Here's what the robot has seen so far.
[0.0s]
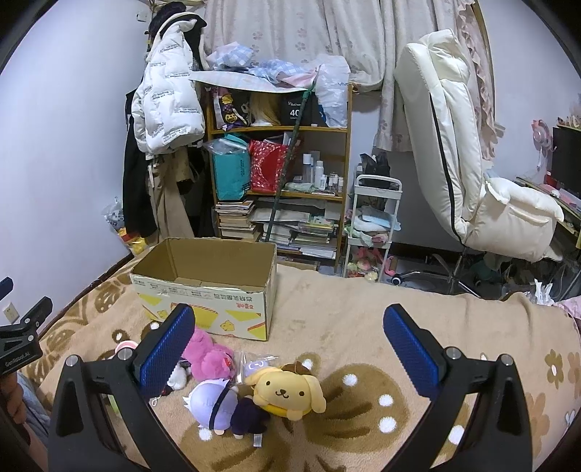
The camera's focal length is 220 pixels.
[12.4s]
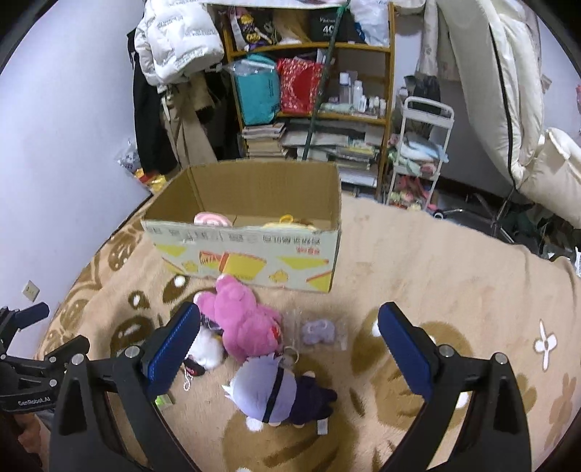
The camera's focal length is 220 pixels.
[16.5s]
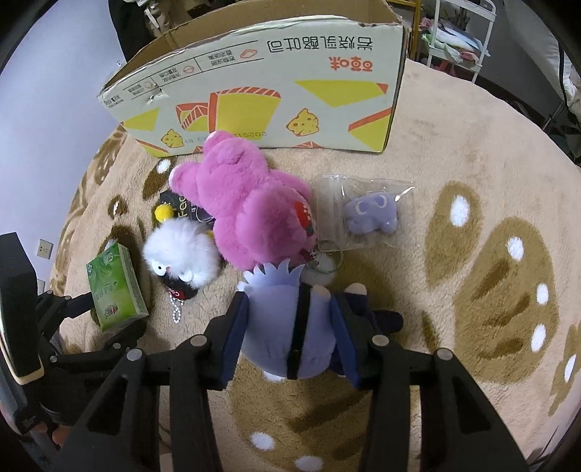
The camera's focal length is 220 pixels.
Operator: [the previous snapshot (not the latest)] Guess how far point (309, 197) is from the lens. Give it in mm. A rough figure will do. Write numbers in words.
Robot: Three hundred forty-four millimetres
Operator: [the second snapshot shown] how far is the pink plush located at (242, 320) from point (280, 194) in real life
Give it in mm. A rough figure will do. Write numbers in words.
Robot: Two hundred four millimetres
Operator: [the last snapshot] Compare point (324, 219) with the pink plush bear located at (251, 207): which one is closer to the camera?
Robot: The pink plush bear located at (251, 207)
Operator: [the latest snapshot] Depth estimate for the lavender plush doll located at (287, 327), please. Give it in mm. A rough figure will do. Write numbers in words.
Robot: One hundred five millimetres
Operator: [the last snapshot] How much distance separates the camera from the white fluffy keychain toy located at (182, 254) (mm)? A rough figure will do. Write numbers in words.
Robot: One hundred thirty-seven millimetres
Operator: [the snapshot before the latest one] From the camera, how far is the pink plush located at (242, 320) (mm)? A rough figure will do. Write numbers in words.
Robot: Two hundred twenty-five millimetres
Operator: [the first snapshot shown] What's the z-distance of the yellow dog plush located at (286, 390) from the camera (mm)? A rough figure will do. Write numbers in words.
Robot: Two hundred thirty-six millimetres
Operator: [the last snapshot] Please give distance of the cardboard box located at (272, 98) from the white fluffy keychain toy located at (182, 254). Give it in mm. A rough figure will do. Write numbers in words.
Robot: One hundred twenty millimetres
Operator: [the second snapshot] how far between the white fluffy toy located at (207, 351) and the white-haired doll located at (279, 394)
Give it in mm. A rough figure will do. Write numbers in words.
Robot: Ninety-two millimetres
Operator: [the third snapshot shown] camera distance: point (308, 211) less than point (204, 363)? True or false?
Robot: False
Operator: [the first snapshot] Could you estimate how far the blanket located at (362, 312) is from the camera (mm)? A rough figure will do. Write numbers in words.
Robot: Four hundred sixteen millimetres
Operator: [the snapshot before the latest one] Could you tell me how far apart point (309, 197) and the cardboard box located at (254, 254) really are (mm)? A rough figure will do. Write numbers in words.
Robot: One hundred forty-seven millimetres
